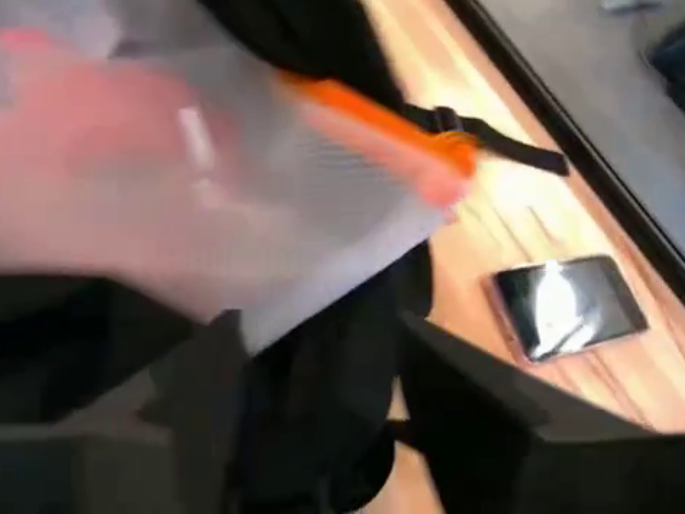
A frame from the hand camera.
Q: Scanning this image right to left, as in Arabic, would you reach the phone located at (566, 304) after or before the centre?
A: Before
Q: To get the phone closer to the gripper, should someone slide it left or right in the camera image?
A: Left
